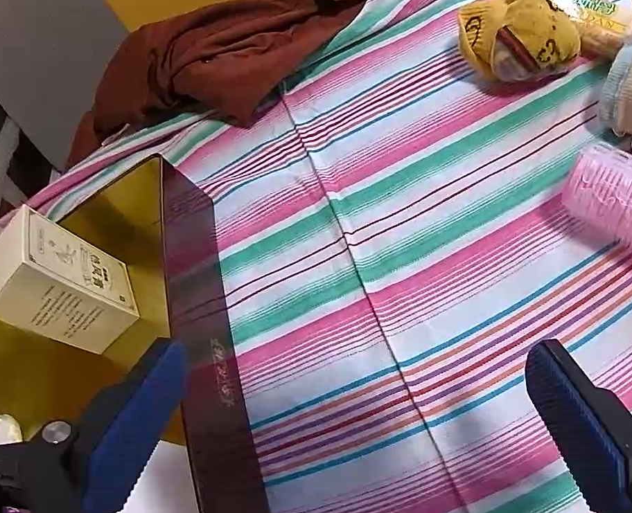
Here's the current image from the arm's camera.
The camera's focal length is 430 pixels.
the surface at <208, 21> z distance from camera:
0.309 metres
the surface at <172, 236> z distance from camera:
0.216 metres
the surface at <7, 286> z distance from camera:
0.195 metres
